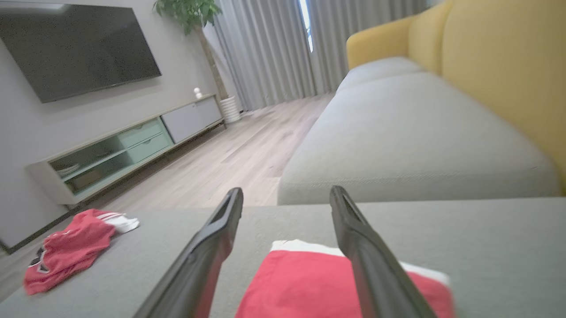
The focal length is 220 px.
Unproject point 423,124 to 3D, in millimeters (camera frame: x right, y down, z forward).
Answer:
(349, -129, 535)

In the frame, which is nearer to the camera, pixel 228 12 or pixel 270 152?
pixel 270 152

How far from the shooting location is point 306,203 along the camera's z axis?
1.671 feet

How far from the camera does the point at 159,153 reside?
7.091ft

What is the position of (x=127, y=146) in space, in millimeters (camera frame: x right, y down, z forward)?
(-1374, -266, 1894)

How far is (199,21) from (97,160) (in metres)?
2.27

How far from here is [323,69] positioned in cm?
325.7

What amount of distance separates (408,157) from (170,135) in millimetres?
2363

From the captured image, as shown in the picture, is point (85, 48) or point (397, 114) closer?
point (397, 114)

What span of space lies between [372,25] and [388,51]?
3.168ft

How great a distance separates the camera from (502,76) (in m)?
0.55

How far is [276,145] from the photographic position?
6.101ft

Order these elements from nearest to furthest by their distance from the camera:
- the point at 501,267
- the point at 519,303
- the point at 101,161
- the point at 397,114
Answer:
the point at 519,303
the point at 501,267
the point at 397,114
the point at 101,161

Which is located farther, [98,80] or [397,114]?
[98,80]

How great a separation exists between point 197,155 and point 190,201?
105.7 centimetres

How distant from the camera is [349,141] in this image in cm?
56.7

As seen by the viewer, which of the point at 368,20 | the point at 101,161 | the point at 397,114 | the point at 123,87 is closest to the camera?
the point at 397,114

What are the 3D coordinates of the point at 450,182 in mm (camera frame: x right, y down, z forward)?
(306, 10, 390)

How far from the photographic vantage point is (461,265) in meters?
0.20

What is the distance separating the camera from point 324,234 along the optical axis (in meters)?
0.29

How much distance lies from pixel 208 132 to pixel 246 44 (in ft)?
5.14

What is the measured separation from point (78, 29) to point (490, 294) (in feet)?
9.39

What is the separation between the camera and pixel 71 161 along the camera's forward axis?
68.48 inches
